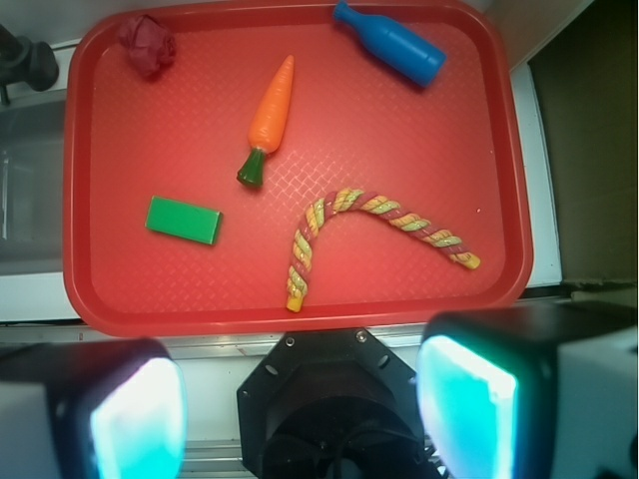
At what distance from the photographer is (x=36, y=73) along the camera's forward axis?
29.0 cm

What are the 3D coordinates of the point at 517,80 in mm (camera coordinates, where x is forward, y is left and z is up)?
(311, -214, 164)

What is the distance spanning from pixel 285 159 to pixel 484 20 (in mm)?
230

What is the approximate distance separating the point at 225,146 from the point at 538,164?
0.993 feet

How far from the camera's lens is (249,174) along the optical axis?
28.1cm

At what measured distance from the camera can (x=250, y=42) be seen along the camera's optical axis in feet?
1.01

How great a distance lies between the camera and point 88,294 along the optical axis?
28.0cm

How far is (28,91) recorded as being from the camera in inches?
12.29

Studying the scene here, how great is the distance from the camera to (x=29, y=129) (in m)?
0.31

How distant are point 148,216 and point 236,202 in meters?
0.08

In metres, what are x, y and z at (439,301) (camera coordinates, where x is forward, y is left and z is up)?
(0.285, -0.119, -0.050)

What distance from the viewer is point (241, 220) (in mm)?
294

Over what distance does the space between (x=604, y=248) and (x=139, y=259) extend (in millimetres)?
402

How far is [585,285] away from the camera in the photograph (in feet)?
0.92

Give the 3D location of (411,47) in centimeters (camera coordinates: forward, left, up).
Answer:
(28.1, -9.6, 17.4)

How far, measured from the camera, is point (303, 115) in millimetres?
302

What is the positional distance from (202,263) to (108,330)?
9.7 cm

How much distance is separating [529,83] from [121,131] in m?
0.40
